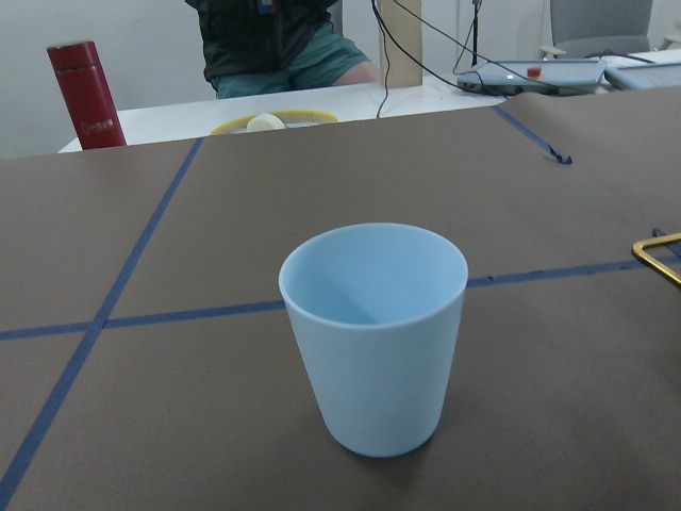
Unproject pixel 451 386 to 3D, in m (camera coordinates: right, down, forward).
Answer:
(0.058, 0.067, 0.258)

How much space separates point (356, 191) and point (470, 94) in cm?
76.4

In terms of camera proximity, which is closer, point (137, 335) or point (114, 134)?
point (137, 335)

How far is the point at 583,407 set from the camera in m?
0.239

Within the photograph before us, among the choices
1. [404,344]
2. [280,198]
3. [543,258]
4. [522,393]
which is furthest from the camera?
[280,198]

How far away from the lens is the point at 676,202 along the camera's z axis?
0.401 metres

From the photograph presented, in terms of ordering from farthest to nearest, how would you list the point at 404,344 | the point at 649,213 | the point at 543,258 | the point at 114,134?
the point at 114,134
the point at 649,213
the point at 543,258
the point at 404,344

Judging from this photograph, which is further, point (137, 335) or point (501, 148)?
point (501, 148)

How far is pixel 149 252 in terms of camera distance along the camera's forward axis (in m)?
0.411

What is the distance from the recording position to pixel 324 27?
4.954 feet

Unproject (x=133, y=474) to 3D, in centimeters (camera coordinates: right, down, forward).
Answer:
(-9.7, 10.1, 23.0)

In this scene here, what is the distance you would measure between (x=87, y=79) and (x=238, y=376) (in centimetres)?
60.1

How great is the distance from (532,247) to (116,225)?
36.5cm

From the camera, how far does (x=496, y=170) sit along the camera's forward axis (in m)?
0.488

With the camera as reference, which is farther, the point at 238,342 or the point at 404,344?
the point at 238,342

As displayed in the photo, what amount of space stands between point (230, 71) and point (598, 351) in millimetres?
1425

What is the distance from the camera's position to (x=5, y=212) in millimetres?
512

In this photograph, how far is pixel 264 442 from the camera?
0.239 meters

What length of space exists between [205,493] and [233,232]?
0.810ft

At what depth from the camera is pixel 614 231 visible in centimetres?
37.2

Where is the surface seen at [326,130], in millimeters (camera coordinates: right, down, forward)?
(-19, -167, 649)

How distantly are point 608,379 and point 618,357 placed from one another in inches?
0.79

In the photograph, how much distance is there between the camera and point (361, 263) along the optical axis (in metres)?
0.238
